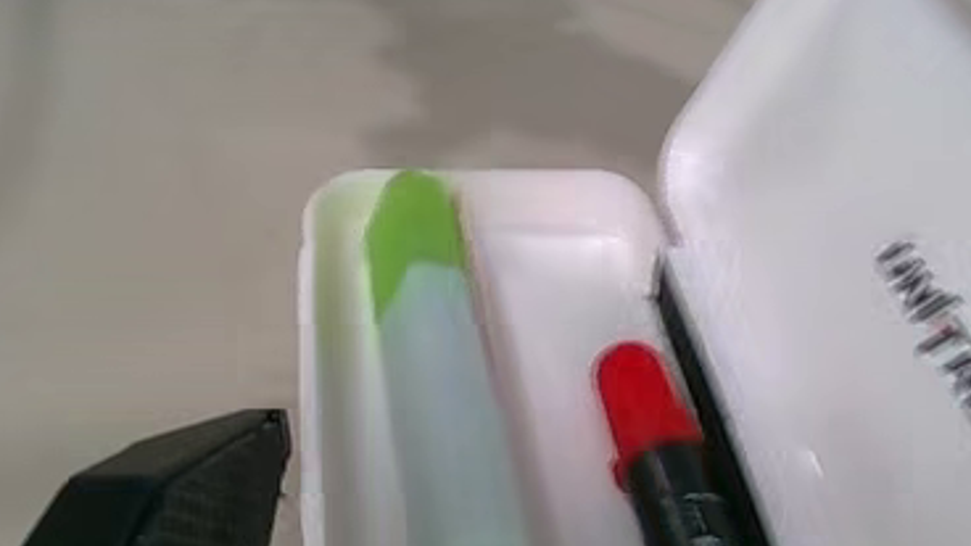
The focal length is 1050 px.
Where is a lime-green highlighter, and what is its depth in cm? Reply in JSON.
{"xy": [465, 536], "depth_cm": 20.2}
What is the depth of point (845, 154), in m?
0.212
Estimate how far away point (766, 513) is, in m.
0.205
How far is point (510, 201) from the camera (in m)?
0.270
